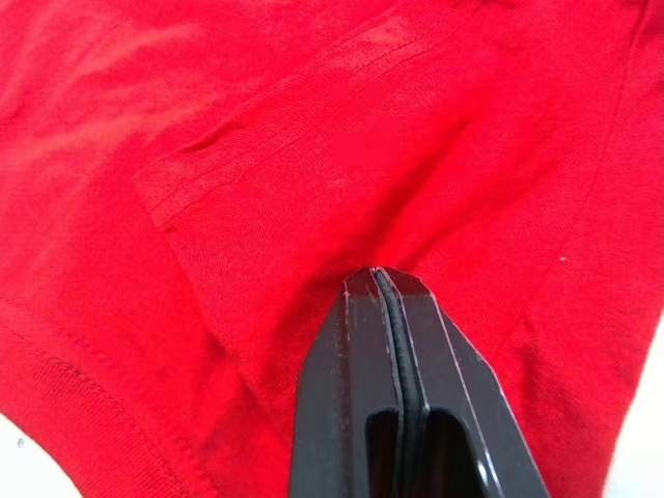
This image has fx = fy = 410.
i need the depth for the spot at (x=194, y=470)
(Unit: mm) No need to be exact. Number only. 85
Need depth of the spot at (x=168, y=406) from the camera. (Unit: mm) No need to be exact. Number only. 91
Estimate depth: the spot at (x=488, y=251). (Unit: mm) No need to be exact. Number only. 94
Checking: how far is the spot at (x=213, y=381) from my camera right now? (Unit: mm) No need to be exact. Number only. 91
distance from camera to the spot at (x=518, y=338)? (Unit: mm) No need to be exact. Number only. 89
